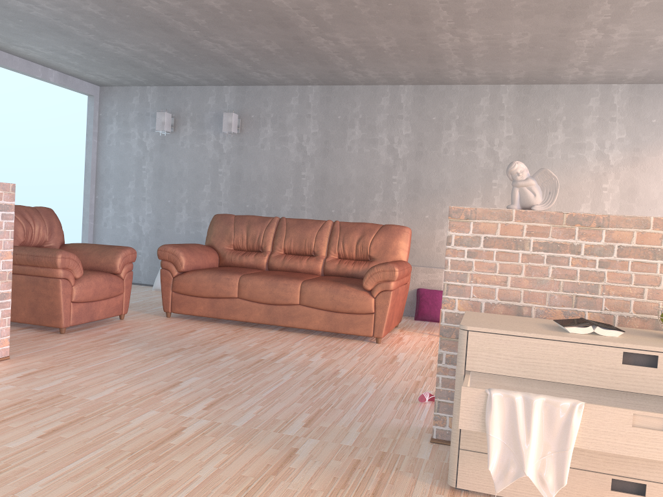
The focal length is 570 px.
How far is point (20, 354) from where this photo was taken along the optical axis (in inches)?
141

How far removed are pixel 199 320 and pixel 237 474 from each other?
3.08 m

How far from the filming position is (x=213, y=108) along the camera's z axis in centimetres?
685

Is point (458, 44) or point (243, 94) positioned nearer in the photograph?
point (458, 44)

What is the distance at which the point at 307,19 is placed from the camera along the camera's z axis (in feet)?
14.3

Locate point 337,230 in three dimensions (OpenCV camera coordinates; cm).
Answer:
(5, -17, 545)

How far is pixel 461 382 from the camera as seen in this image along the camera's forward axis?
2072 millimetres

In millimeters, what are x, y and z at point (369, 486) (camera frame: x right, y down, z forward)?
(138, 869, 2096)

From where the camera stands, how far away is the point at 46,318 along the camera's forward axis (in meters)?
4.21

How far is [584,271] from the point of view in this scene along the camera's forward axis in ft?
7.76

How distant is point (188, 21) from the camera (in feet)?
15.0

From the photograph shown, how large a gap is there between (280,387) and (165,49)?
3.67 meters

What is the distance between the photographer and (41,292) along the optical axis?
13.7ft

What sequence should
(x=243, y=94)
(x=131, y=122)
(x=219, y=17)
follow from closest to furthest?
(x=219, y=17) < (x=243, y=94) < (x=131, y=122)

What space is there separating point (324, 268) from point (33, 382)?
2772 millimetres

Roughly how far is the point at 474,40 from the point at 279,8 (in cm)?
159

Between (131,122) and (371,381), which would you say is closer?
(371,381)

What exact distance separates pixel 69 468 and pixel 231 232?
3.72 m

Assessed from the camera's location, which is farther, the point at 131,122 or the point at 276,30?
the point at 131,122

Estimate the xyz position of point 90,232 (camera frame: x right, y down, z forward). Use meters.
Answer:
(-3.08, -0.20, 7.33)

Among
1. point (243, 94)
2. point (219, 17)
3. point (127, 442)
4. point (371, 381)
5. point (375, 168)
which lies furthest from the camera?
point (243, 94)

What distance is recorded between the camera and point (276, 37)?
15.9 feet

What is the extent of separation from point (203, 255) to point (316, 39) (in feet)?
7.20
